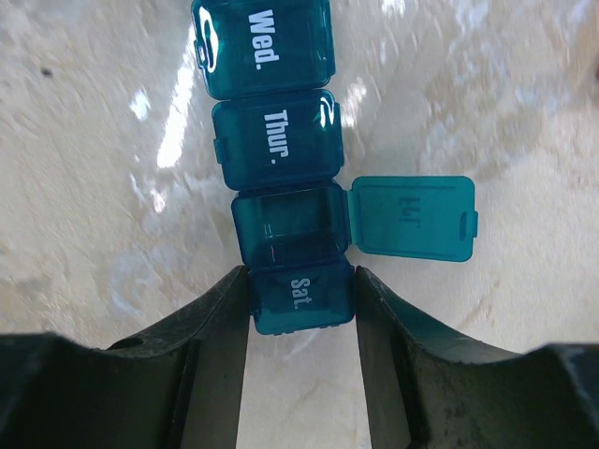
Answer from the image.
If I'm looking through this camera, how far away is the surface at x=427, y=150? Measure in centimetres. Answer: Estimated at 14 centimetres.
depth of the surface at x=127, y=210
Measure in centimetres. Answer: About 15 centimetres.
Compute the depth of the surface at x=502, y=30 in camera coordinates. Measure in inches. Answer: Close to 5 inches.
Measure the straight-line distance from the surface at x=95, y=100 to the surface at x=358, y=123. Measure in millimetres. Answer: That's roughly 97 millimetres.
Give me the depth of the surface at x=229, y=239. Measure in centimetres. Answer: The camera is 15 centimetres from the surface at x=229, y=239.
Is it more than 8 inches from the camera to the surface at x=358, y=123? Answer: no
